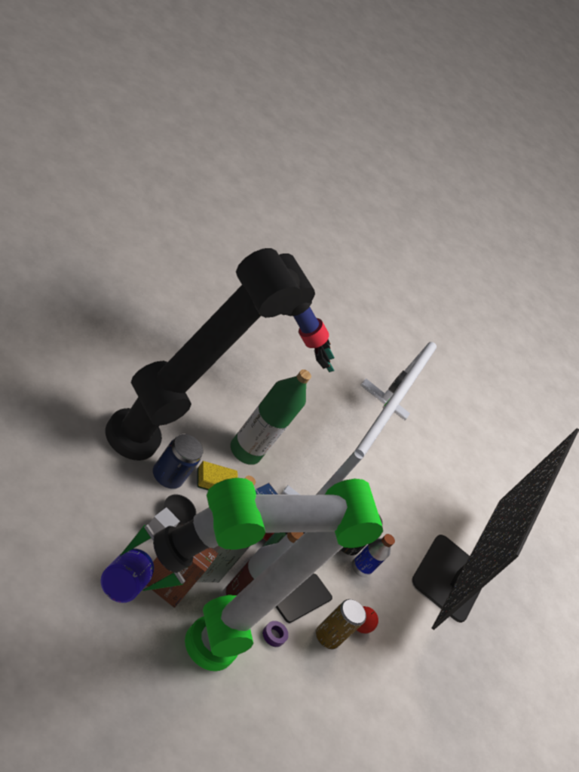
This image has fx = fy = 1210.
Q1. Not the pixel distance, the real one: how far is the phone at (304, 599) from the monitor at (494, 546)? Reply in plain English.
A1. Straight-line distance, the phone at (304, 599) to the monitor at (494, 546): 0.47 metres.

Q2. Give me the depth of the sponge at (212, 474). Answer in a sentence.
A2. From where the picture was taken, the sponge at (212, 474) is about 2.88 metres away.

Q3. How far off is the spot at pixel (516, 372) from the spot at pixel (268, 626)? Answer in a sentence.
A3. Going straight from the spot at pixel (268, 626) to the spot at pixel (516, 372) covers 1.49 metres.

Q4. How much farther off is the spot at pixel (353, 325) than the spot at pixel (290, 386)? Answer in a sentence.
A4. The depth offset of the spot at pixel (353, 325) relative to the spot at pixel (290, 386) is 0.73 metres.

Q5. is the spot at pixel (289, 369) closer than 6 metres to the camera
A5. yes

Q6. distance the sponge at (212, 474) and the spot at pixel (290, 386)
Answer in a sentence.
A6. A straight line from the sponge at (212, 474) to the spot at pixel (290, 386) would be 0.28 metres long.

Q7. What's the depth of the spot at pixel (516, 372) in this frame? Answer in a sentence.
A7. From where the picture was taken, the spot at pixel (516, 372) is about 3.84 metres away.

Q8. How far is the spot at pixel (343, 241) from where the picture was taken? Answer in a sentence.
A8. As far as I can tell, the spot at pixel (343, 241) is 3.82 metres from the camera.

